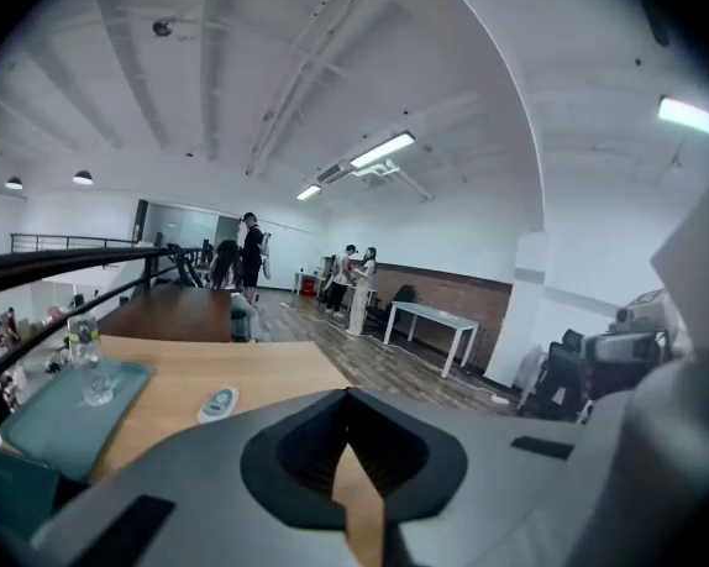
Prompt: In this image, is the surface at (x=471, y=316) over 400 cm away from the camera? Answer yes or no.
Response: No.

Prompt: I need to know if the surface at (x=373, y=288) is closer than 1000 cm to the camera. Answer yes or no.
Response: Yes.

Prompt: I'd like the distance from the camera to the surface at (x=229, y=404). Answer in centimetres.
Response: It's 29.3 cm away.

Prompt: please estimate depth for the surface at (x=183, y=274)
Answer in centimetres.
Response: Maybe 132.3 cm.

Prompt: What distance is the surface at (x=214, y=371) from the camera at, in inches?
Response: Around 15.5 in.

